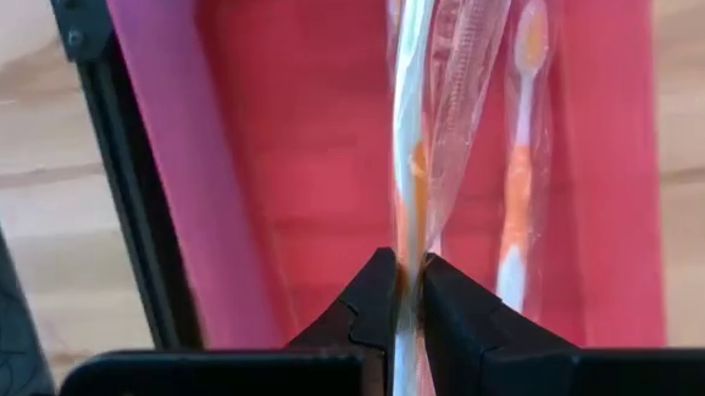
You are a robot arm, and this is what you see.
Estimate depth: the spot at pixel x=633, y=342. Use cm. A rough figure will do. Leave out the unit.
21
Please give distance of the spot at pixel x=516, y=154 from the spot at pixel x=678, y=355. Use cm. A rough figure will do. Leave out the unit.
18
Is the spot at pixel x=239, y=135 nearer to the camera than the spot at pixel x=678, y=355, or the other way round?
spot at pixel x=678, y=355
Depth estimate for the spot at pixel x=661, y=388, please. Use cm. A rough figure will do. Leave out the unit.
3
